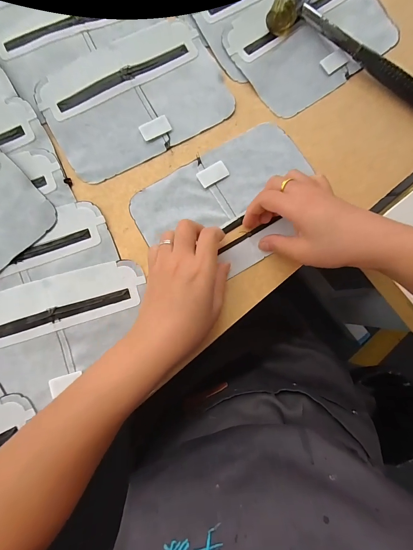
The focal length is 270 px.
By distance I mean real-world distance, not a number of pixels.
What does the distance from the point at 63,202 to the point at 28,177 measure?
0.041m

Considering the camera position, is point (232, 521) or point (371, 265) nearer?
point (232, 521)

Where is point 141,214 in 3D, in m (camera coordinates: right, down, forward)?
(-0.070, -0.064, 0.286)

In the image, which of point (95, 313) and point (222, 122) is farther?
point (222, 122)

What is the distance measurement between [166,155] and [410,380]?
91.8 centimetres

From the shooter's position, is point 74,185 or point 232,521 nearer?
point 232,521

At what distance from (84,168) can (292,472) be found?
1.122 ft

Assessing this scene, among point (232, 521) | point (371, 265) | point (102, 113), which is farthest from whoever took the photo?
point (102, 113)

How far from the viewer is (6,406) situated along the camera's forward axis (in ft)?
0.828

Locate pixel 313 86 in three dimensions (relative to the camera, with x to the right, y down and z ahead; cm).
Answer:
(12.3, -21.8, 30.9)

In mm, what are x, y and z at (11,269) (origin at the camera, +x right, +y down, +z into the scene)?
(-193, -6, 266)

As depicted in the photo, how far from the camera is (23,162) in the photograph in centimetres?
27.6

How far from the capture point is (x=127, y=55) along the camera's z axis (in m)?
0.295

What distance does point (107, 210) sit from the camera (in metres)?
0.284

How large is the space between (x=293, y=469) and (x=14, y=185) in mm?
365

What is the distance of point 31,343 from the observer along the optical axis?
0.263 metres

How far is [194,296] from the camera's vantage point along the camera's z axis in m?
0.220

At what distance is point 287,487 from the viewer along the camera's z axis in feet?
0.643

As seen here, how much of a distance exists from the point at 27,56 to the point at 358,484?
50.3 centimetres

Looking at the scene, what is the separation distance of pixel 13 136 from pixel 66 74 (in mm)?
89

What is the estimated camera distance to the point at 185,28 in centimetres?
30.2

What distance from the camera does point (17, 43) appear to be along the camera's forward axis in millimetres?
288

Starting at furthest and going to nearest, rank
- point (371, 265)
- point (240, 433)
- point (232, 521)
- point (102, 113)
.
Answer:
point (102, 113) > point (240, 433) > point (371, 265) > point (232, 521)
